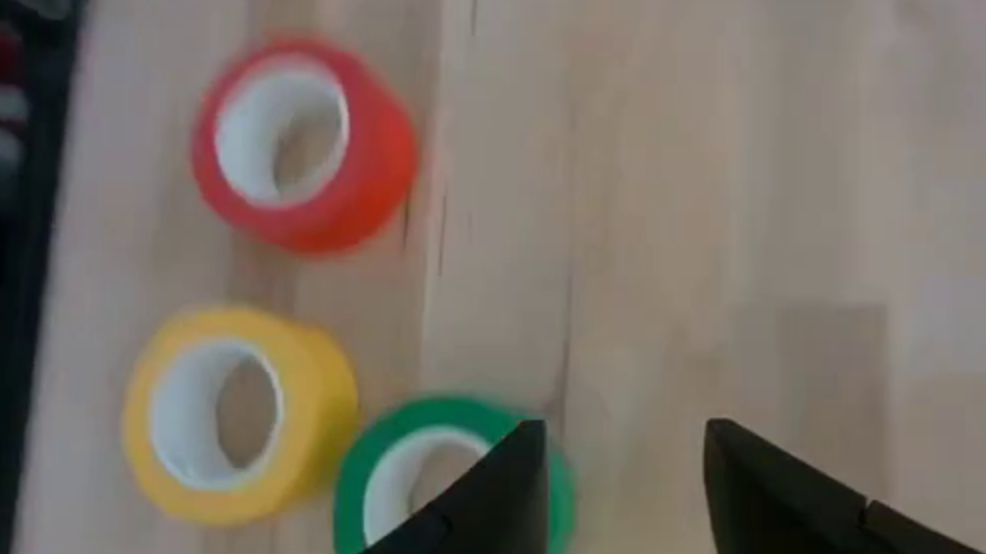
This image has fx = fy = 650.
If a gripper meant to grasp the leftmost of the green roll at [437, 421] or the yellow tape roll at [207, 491] in the image slipped onto the other one, which did it end up grasping?
Answer:
The green roll
Is the green roll at [437, 421]'s pixel column index in the image higher than the yellow tape roll at [207, 491]'s?
Answer:
Yes
Rotating the picture 90 degrees counterclockwise, which would sit farther left, the red tape roll at [295, 79] or the green roll at [437, 421]?
Answer:
The red tape roll
